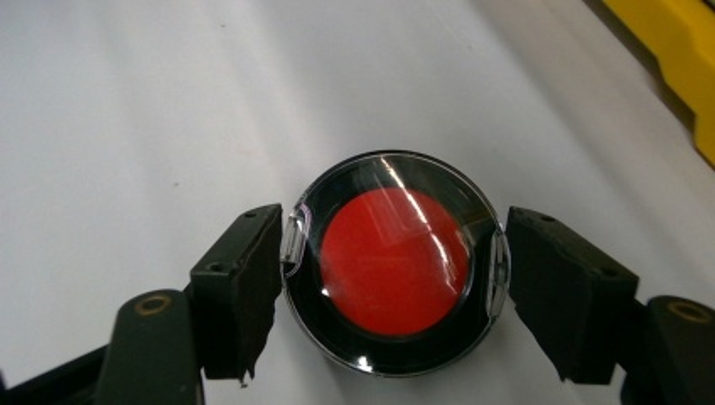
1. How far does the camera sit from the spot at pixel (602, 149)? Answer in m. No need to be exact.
The camera is 0.13m from the spot at pixel (602, 149).
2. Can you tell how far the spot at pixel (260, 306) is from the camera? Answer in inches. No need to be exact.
3in.
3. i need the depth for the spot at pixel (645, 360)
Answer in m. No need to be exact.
Looks like 0.06m.
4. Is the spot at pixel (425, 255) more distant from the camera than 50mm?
yes
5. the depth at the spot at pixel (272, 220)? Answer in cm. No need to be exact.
It's 9cm away.
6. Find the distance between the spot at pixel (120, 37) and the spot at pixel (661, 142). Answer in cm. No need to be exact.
Roughly 22cm in a straight line.
